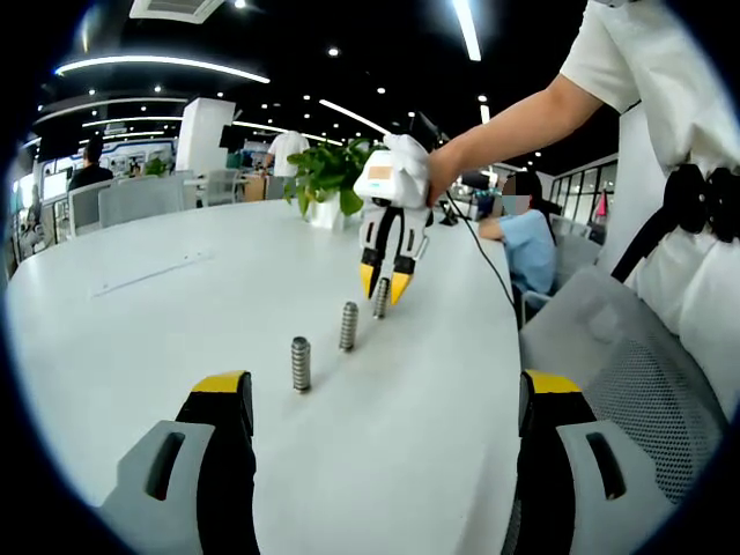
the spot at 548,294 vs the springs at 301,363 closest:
The springs at 301,363.
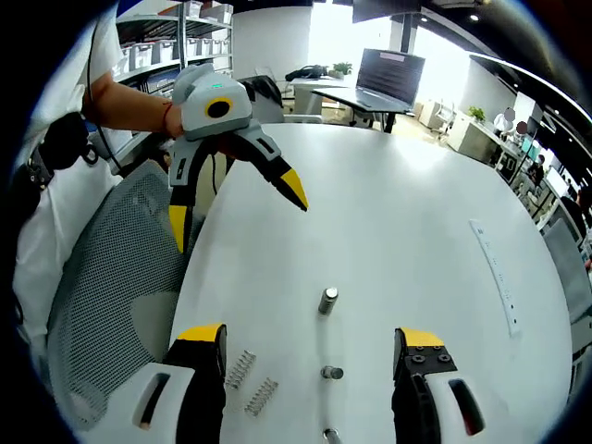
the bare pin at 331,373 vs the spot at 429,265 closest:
The bare pin at 331,373.
